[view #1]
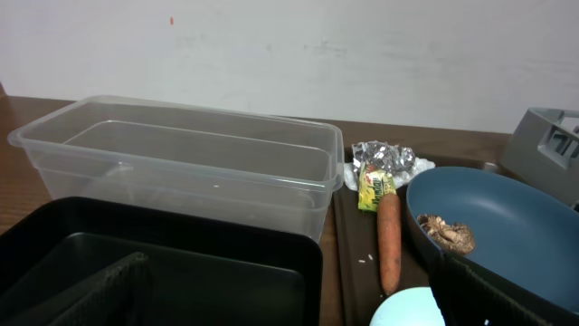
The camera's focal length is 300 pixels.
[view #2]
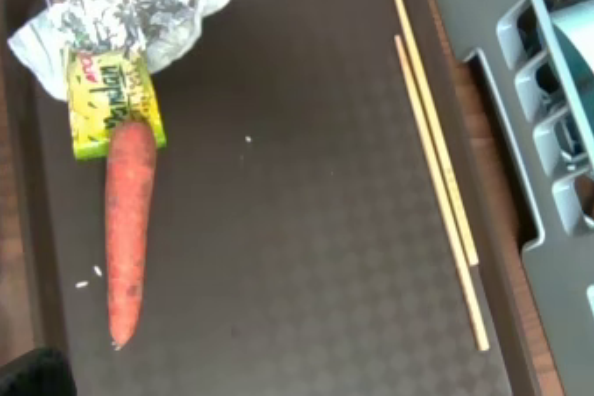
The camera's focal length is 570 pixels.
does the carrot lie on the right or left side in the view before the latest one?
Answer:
right
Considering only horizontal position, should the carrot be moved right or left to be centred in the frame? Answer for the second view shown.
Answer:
right
